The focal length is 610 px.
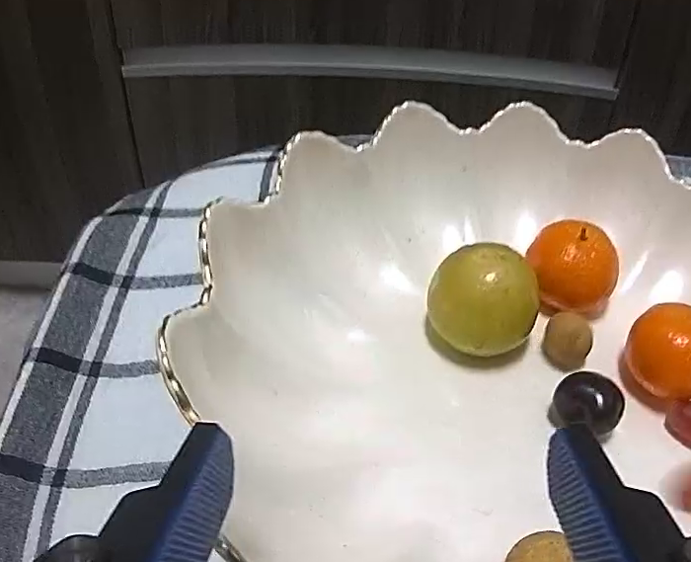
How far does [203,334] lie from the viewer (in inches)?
7.82

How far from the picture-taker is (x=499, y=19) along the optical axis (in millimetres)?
600

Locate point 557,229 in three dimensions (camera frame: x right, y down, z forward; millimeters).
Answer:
(99, -24, 272)

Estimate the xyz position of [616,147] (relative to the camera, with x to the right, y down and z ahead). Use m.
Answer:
(0.142, -0.071, 0.293)

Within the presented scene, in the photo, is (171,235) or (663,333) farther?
(171,235)

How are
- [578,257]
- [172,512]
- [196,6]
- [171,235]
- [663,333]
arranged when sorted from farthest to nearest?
[196,6], [171,235], [578,257], [663,333], [172,512]

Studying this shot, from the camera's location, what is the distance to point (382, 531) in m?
0.200

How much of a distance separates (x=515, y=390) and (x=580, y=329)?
39 mm

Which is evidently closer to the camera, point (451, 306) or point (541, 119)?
point (451, 306)

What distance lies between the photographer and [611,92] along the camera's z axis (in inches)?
25.15

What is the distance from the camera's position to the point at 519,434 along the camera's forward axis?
0.233 m

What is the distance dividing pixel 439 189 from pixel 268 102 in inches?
17.12

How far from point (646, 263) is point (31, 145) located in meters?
0.765

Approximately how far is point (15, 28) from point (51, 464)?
24.54 inches

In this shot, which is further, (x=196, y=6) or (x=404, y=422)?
(x=196, y=6)

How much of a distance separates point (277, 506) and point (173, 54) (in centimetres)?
60.4

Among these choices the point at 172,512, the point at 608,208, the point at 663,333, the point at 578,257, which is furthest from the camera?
the point at 608,208

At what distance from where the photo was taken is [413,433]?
0.234m

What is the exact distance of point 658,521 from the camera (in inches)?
3.04

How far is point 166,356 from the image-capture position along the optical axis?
0.176 meters

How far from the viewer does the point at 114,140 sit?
0.733m

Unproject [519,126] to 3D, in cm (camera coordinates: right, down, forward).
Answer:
(9.1, -8.1, 30.3)

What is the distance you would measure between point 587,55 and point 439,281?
0.508 meters
